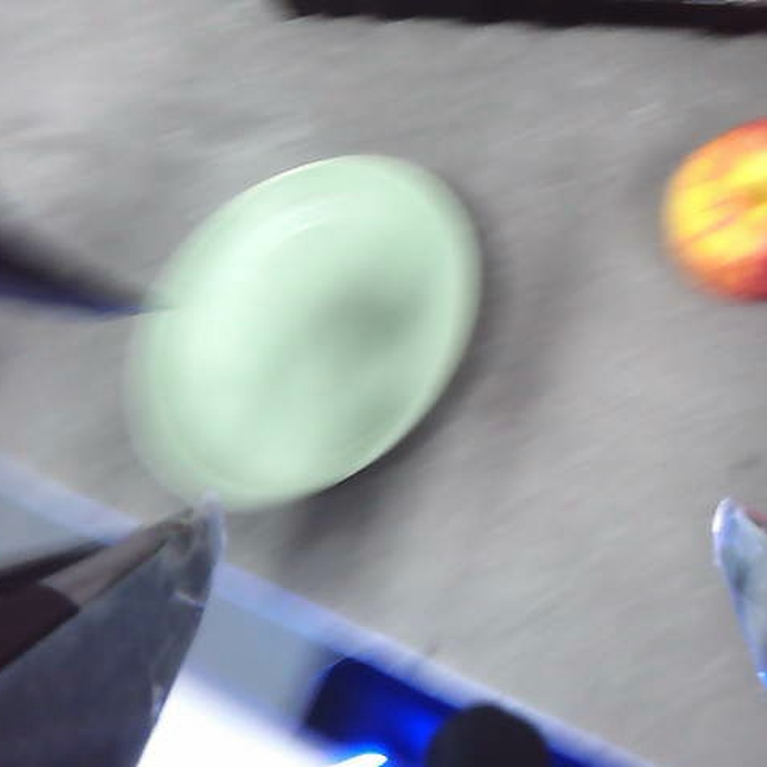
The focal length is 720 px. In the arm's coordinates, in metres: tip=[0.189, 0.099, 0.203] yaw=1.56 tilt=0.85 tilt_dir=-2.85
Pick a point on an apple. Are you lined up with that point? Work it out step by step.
Apple: at (761, 203)
Going straight down, the gripper lands at: (616, 632)
Error right in the picture ≈ 0.076 m
Error up in the picture ≈ 0.153 m
Picture right, in the arm's axes = (cos(yaw), sin(yaw)) = (cos(1.56), sin(1.56)) = (0.011, 1.000)
Picture up, in the arm's axes = (-sin(yaw), cos(yaw)) = (-1.000, 0.011)
Move = error right × picture right + error up × picture up = 0.076 × (0.011, 1.000) + 0.153 × (-1.000, 0.011) = (-0.152, 0.078) m
New position = tip + move = (0.189, 0.099) + (-0.152, 0.078) = (0.037, 0.177) m
Distance to move = √((-0.152)² + 0.078²) = 0.171 m
Lined up (within 0.02 m)? 0.171 ≥ 0.02, so no
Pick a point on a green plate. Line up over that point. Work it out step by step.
Green plate: at (307, 339)
Going straight down, the gripper lands at: (616, 632)
Error right in the picture ≈ -0.165 m
Error up in the picture ≈ 0.162 m
Picture right, in the arm's axes = (cos(yaw), sin(yaw)) = (cos(1.56), sin(1.56)) = (0.011, 1.000)
Picture up, in the arm's axes = (-sin(yaw), cos(yaw)) = (-1.000, 0.011)
Move = error right × picture right + error up × picture up = -0.165 × (0.011, 1.000) + 0.162 × (-1.000, 0.011) = (-0.164, -0.163) m
New position = tip + move = (0.189, 0.099) + (-0.164, -0.163) = (0.025, -0.064) m
Distance to move = √((-0.164)² + (-0.163)²) = 0.231 m
Lined up to begin with (within 0.02 m)? 0.231 ≥ 0.02, so no
